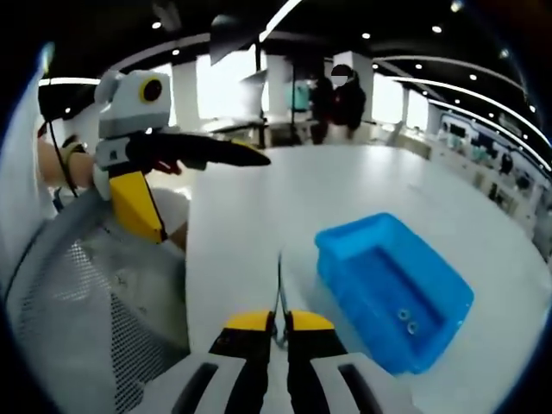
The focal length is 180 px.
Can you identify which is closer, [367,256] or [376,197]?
[367,256]

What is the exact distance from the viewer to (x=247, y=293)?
7.50 inches

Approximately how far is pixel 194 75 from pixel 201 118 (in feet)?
3.478

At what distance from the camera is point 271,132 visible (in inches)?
100.57

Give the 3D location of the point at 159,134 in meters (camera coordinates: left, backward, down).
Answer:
(0.127, -0.150, -0.094)

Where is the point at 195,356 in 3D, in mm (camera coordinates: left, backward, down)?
(31, -49, 51)

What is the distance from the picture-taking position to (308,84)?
4.845ft

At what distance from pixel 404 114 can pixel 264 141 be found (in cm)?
520.1

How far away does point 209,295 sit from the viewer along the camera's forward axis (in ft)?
0.613

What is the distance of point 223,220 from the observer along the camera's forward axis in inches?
12.14

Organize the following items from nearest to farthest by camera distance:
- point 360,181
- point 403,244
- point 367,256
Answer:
point 403,244 → point 367,256 → point 360,181

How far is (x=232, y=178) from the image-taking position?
461 mm

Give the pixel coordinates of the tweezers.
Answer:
[279, 285]

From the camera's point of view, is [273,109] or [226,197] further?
[273,109]

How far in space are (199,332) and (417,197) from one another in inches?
20.60

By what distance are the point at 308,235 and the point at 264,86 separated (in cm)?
67.4

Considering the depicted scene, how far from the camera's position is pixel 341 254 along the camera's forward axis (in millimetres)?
215

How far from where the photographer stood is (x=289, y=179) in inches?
17.42
